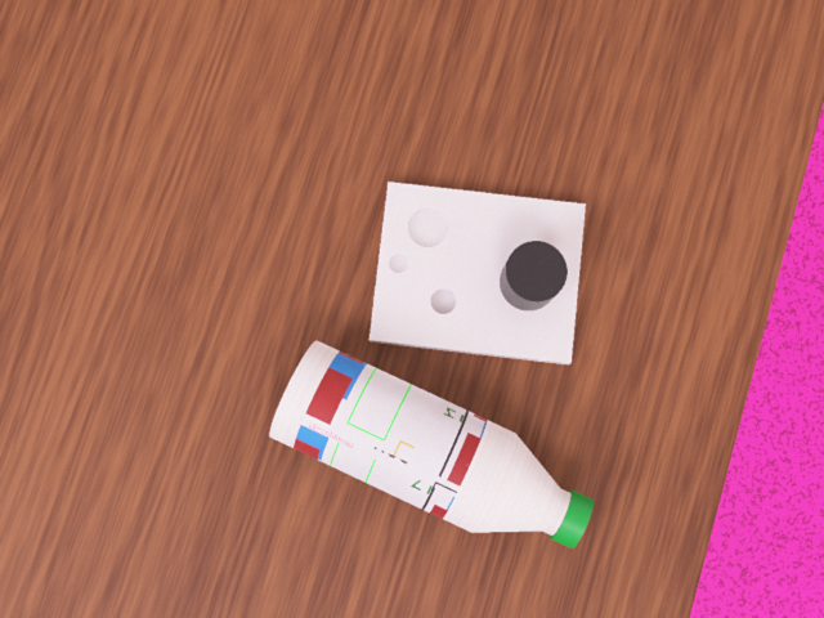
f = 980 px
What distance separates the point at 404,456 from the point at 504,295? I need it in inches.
4.8
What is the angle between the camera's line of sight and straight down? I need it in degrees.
8
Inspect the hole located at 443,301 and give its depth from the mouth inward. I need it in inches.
0.3
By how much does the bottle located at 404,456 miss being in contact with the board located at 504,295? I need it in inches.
0.8
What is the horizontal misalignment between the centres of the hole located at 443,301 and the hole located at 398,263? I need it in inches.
1.4
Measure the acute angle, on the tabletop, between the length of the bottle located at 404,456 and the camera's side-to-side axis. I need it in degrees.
25
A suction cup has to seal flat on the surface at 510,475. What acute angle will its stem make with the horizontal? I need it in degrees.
61
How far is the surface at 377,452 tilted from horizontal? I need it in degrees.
24
